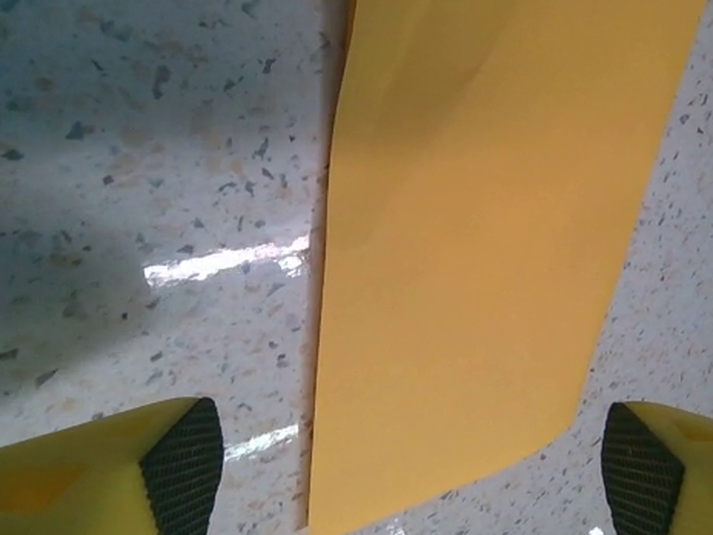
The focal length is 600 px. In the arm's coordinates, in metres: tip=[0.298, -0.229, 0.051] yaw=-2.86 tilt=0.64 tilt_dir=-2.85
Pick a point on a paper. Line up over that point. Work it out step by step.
Paper: pixel (495, 196)
Where the gripper would land: (297, 309)
Offset right in the image ≈ 0.052 m
Offset up in the image ≈ 0.011 m
Image right, in the arm's axes = (cos(yaw), sin(yaw)) = (cos(-2.86), sin(-2.86)) = (-0.961, -0.278)
Image up, in the arm's axes = (-sin(yaw), cos(yaw)) = (0.278, -0.961)
Move = offset right * image right + offset up * image up = 0.052 * (-0.961, -0.278) + 0.011 * (0.278, -0.961) = (-0.047, -0.025) m
Target = tip + move = (0.298, -0.229) + (-0.047, -0.025) = (0.251, -0.254) m
Length of the move = sqrt((-0.047)^2 + (-0.025)^2) = 0.053 m
Lined up before moving (within 0.02 m)? 0.053 >= 0.02, so no
